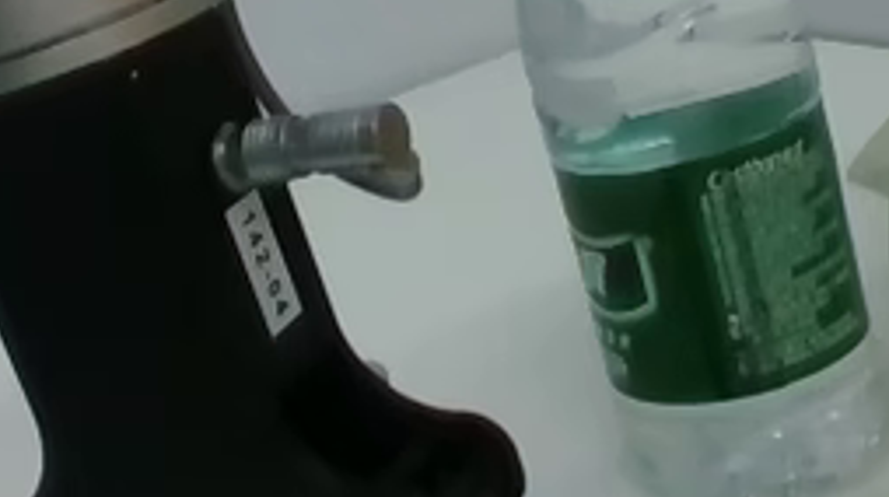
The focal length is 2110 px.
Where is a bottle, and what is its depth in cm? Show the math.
Location: (666, 54)
Edge pixels: (544, 124), (808, 55)
Size in pixels = √((808 − 544)² + (124 − 55)²) = 273 px
Physical size ≈ 5.6 cm
Depth = focal length × physical size ÷ size in pixels = 2110 × 5.6 ÷ 273 = 43.3 cm
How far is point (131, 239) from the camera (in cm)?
27.9
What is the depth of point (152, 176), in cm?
27.6
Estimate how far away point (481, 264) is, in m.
0.66
